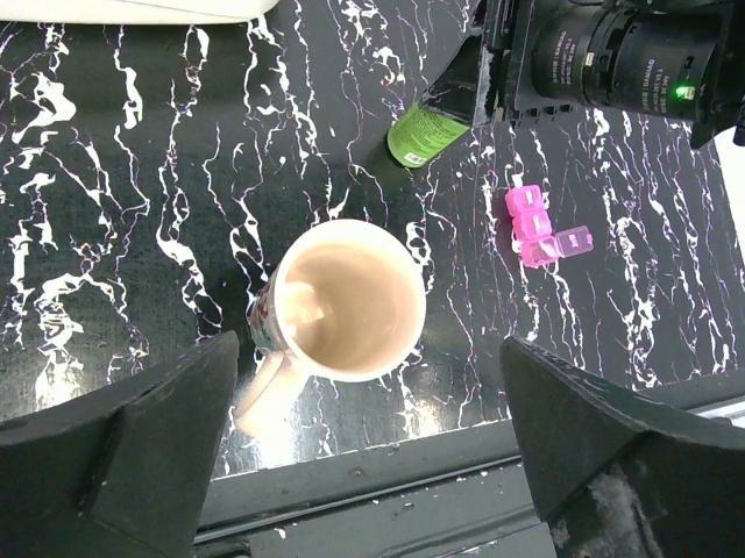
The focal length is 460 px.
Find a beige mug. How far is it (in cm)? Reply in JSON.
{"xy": [338, 314], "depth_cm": 37.3}
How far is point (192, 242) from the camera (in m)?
0.36
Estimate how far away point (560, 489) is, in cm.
10.1
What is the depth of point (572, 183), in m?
0.55
